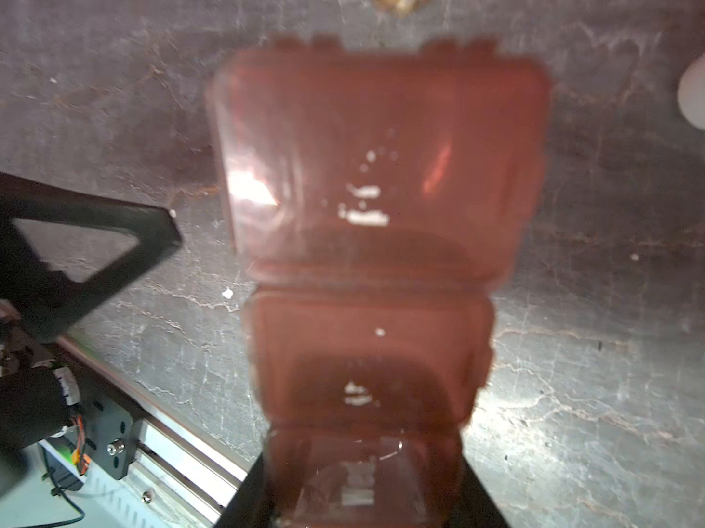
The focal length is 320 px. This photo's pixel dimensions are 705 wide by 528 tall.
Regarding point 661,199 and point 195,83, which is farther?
point 195,83

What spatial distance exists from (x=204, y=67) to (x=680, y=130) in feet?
0.964

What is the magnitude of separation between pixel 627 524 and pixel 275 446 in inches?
8.31

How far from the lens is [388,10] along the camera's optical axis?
0.196 m

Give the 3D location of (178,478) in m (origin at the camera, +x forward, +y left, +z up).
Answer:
(0.282, 0.151, -0.174)

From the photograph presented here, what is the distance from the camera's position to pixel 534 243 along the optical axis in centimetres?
17.6

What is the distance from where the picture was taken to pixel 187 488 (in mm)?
278

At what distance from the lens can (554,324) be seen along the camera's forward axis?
174 millimetres

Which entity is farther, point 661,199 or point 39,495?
point 39,495

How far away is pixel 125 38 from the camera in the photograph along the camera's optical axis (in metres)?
0.275

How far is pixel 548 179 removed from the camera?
0.171 metres

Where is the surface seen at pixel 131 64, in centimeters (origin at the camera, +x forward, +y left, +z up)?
(27.4, 18.4, 15.6)

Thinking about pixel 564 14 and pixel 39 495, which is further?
pixel 39 495

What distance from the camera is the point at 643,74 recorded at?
0.155 m

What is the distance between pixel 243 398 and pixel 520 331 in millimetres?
202

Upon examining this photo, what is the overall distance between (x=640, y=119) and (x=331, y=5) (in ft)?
0.605

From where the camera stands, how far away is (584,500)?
17.4 centimetres

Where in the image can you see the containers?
(378, 185)
